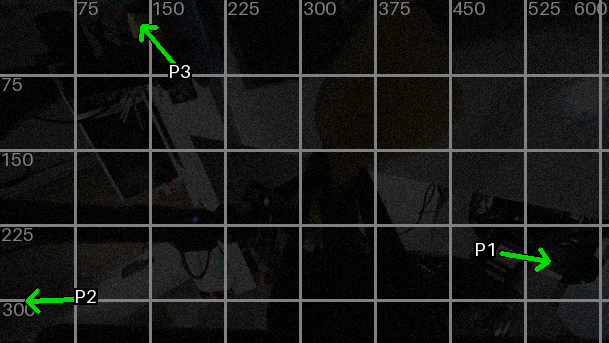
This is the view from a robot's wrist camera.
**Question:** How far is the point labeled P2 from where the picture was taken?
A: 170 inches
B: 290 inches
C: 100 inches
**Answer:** C

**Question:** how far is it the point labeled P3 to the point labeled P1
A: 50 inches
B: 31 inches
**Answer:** A

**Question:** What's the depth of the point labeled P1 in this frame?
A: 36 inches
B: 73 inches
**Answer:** A

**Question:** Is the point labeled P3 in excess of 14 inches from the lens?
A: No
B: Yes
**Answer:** B

